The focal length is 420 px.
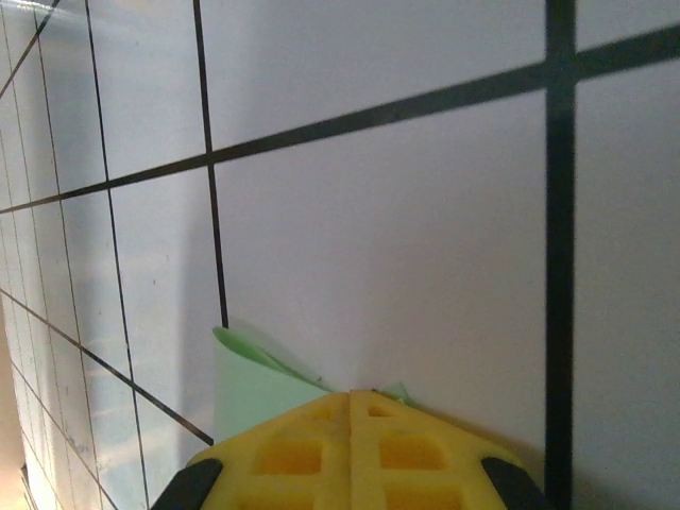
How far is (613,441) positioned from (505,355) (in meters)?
0.02

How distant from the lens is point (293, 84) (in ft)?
0.32

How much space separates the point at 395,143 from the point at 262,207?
4.6cm

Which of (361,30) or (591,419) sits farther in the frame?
(361,30)

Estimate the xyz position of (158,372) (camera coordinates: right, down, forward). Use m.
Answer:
(-0.079, 0.049, 0.182)

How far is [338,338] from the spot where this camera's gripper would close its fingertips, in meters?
0.02

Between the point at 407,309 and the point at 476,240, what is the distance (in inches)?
0.79

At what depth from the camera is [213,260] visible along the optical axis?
0.443 ft

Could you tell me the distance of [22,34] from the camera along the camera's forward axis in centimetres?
28.2

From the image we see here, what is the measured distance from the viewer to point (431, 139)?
0.07 m

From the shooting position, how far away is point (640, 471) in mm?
58

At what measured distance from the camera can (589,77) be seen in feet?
0.18

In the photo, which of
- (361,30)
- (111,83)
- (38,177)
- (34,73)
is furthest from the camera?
(38,177)

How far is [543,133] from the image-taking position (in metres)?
0.06

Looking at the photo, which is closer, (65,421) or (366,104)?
(366,104)

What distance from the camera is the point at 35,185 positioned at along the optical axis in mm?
317

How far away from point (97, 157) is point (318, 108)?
0.528 ft

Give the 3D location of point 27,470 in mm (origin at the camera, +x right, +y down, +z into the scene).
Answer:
(-487, 328, 648)

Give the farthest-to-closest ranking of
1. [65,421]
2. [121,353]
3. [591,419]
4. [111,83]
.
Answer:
1. [65,421]
2. [121,353]
3. [111,83]
4. [591,419]

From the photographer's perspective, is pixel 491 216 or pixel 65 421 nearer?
pixel 491 216

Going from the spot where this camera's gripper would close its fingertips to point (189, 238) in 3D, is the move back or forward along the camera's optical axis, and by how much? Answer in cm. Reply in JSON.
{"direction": "forward", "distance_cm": 5.2}

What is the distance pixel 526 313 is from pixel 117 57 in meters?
0.18

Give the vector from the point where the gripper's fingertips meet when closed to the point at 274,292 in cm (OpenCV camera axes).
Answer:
(-2.0, -2.5, 2.0)

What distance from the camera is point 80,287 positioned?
0.26 m

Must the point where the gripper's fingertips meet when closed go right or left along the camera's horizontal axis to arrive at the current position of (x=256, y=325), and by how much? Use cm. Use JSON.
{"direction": "left", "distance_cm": 2.6}

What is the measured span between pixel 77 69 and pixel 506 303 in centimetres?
23.7

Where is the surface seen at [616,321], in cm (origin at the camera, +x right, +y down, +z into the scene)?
(3.8, 0.9, 5.7)
